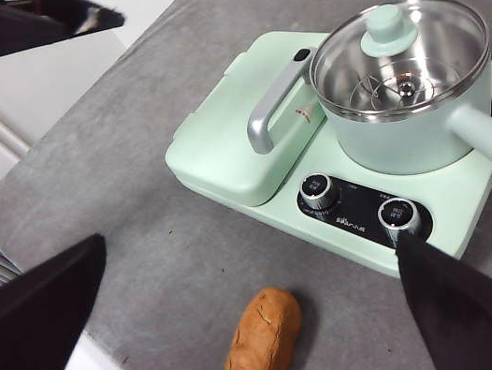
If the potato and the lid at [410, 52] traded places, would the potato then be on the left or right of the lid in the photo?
right
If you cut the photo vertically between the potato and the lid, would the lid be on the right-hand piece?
yes
